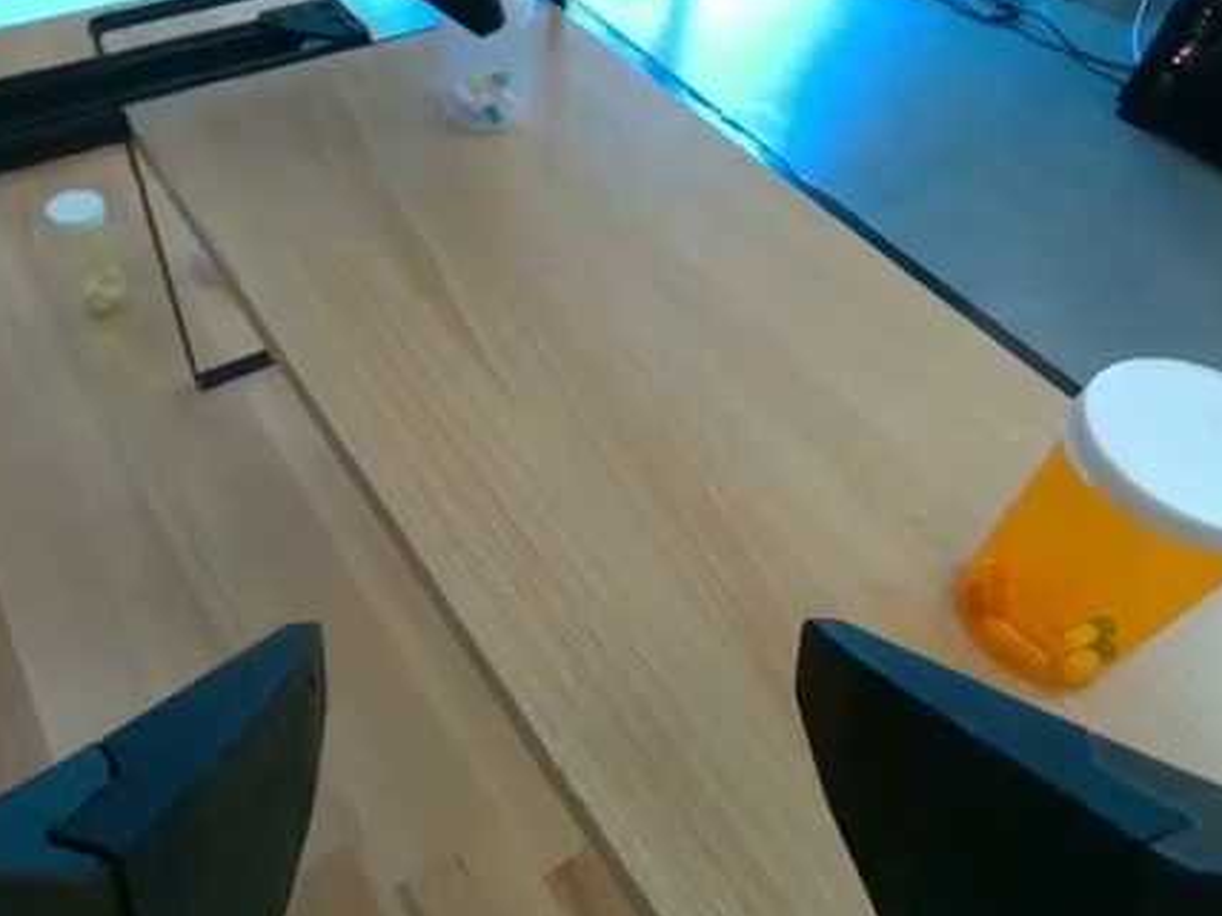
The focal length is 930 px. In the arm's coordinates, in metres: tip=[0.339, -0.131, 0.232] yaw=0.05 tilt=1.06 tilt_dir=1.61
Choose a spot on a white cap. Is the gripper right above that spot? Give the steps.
White cap: at (1209, 465)
Spot straight below the gripper: (522, 907)
Error right in the picture ~ 0.124 m
Error up in the picture ~ 0.060 m
Picture right, in the arm's axes = (cos(yaw), sin(yaw)) = (cos(0.05), sin(0.05)) = (0.999, 0.050)
Picture up, in the arm's axes = (-sin(yaw), cos(yaw)) = (-0.050, 0.999)
Move = error right * picture right + error up * picture up = 0.124 * (0.999, 0.050) + 0.060 * (-0.050, 0.999) = (0.121, 0.066) m
Target = tip + move = (0.339, -0.131) + (0.121, 0.066) = (0.460, -0.065) m
Length of the move = sqrt(0.121**2 + 0.066**2) = 0.138 m
Lined up (within 0.02 m)? 0.138 >= 0.02, so no
